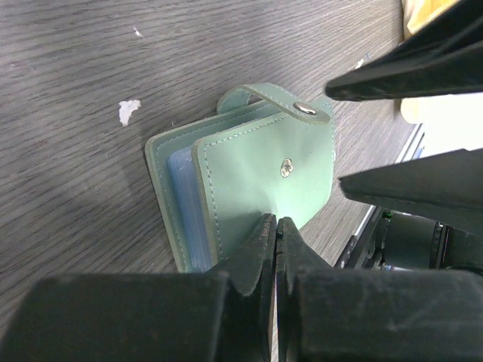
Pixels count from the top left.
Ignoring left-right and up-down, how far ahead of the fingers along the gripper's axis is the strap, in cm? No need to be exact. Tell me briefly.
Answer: Around 4 cm forward.
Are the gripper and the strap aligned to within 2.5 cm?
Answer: no
